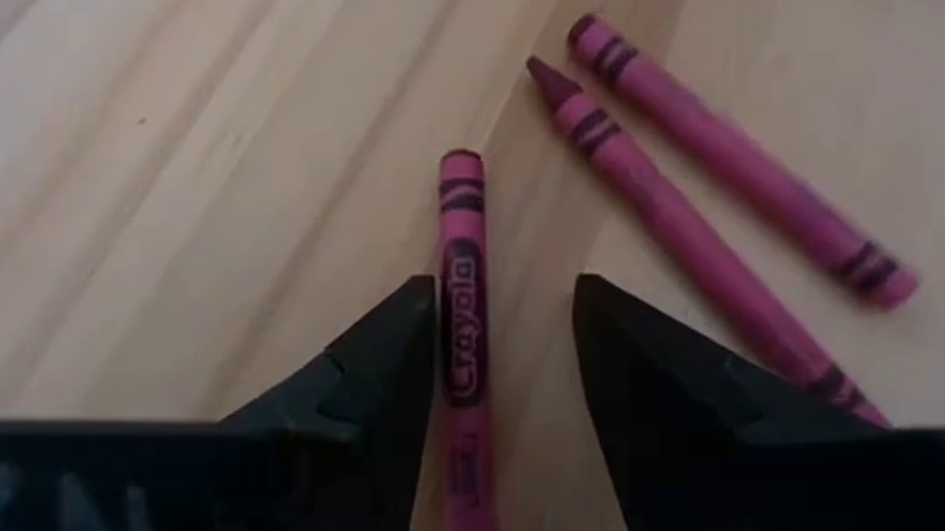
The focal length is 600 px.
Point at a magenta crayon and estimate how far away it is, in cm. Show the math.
Position in the image: (844, 252)
Edge pixels: (573, 26), (903, 300)
Span in pixels = √((903 - 573)² + (300 - 26)²) = 429 px
Actual span ≈ 7.2 cm
Depth = focal length · actual span / span in pixels = 600 · 7.2 / 429 = 10.1 cm
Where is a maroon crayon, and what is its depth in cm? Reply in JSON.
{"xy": [461, 169], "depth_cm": 10.5}
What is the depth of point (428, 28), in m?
0.12
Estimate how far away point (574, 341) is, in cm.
9.8
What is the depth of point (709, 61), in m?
0.12
